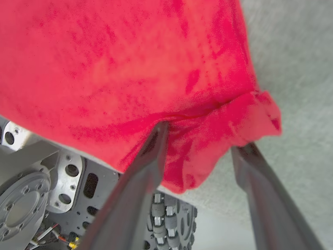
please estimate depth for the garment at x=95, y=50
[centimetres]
11.5 cm from the camera.

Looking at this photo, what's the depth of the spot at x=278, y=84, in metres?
I'd say 0.096 m.

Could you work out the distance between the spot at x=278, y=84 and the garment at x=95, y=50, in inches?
approx 3.8 in

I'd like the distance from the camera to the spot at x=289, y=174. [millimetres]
The spot at x=289, y=174 sits about 114 mm away.

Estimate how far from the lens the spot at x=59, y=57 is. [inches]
Maybe 5.0 in.

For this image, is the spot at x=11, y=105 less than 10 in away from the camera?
Yep.

